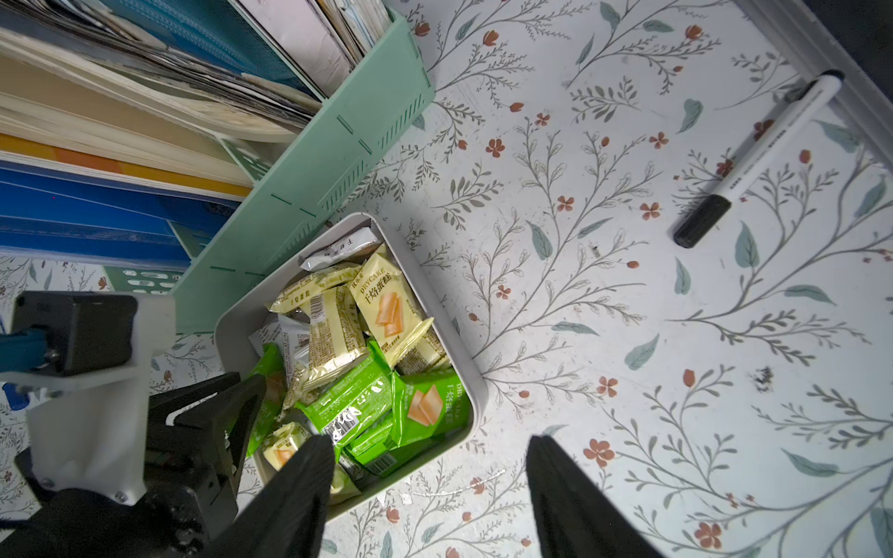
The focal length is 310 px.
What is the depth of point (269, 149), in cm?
28.4
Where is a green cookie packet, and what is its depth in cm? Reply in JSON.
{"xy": [432, 405], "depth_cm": 24.0}
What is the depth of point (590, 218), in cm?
26.3
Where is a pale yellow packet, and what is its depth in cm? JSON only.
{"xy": [296, 297], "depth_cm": 27.0}
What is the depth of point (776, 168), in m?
0.231
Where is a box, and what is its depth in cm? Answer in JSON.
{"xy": [243, 318], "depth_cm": 30.0}
